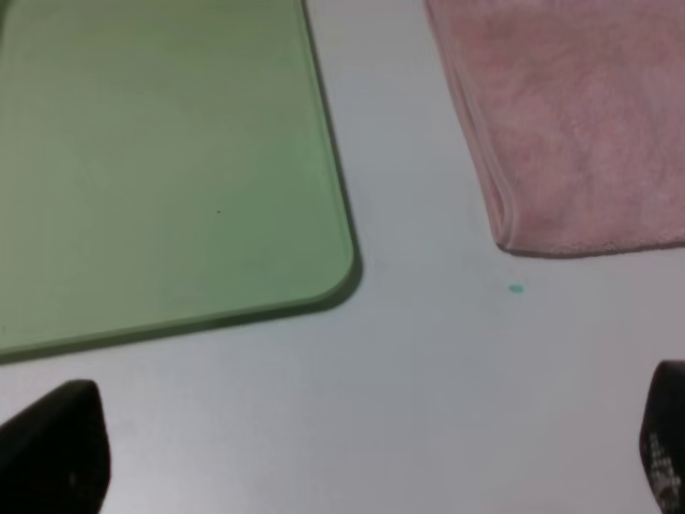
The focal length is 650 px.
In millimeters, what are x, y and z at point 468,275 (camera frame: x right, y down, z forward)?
(76, 9, 411)

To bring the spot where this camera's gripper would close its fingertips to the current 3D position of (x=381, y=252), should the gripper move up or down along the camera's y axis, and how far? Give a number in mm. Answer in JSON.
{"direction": "up", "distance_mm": 36}

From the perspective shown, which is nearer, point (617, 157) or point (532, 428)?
point (532, 428)

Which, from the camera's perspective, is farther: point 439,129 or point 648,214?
point 439,129

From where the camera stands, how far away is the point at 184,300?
406 millimetres

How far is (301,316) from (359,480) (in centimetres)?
10.4

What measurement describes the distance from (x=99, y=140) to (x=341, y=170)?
0.182m

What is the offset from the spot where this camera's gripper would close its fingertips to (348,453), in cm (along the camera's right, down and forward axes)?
(-0.3, 7.4, 23.0)

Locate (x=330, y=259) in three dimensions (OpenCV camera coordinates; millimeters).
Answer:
(-11, -1, 417)

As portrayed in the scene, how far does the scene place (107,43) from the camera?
1.781 ft

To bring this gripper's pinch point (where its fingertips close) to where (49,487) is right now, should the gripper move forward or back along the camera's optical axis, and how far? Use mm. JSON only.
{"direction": "back", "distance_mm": 20}

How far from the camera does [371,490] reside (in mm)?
342

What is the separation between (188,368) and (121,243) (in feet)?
0.346

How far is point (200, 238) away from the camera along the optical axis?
0.432 metres

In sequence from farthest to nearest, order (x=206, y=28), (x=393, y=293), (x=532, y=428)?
1. (x=206, y=28)
2. (x=393, y=293)
3. (x=532, y=428)

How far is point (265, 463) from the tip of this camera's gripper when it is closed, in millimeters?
246

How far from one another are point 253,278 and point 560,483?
213 mm

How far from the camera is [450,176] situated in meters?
0.456

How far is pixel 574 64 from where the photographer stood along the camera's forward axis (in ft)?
1.664

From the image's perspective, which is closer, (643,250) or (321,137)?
(643,250)

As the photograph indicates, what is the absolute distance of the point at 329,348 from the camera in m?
0.388

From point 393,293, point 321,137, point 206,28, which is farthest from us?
point 206,28

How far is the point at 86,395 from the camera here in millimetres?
116

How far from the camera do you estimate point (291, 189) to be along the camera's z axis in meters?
0.452

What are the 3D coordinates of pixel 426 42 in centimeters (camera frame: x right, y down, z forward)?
(6.4, -18.0, 53.5)

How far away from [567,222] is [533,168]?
44 mm

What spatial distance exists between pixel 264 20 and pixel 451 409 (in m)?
0.366
